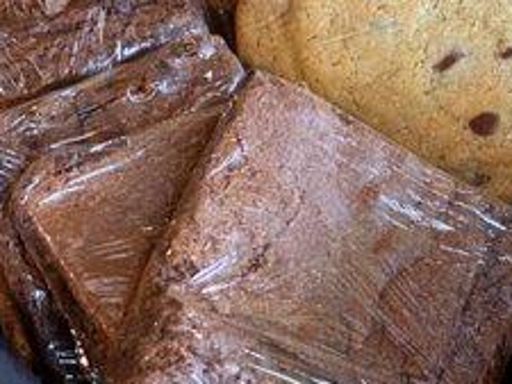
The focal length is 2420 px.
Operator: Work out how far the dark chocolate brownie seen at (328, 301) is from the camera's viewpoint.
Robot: 18.5 in
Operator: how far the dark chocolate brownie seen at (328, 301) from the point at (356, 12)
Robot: 2.7 in
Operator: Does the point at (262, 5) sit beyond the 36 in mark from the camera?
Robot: no
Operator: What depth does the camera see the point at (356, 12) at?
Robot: 19.9 in
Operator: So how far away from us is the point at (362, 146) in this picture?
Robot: 19.0 in
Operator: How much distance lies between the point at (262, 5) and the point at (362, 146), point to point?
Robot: 1.9 in
